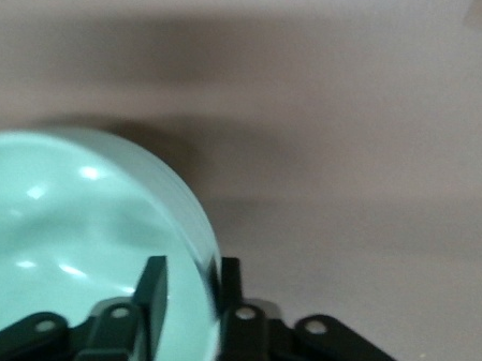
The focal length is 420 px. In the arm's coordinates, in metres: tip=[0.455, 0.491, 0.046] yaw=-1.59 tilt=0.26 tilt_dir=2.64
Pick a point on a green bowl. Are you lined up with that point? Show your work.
Green bowl: pixel (44, 220)
Going straight down, the gripper lands at: (213, 211)
Gap right in the image ≈ -0.079 m
Gap up in the image ≈ 0.004 m
Image right, in the arm's axes = (cos(yaw), sin(yaw)) = (cos(-1.59), sin(-1.59)) = (-0.019, -1.000)
Image up, in the arm's axes = (-sin(yaw), cos(yaw)) = (1.000, -0.019)
Move = gap right × image right + gap up × image up = -0.079 × (-0.019, -1.000) + 0.004 × (1.000, -0.019) = (0.006, 0.079) m
Goal = tip + move = (0.455, 0.491) + (0.006, 0.079) = (0.461, 0.570) m
Distance to move = √(0.006² + 0.079²) = 0.079 m
Lined up (within 0.02 m)? 0.079 ≥ 0.02, so no
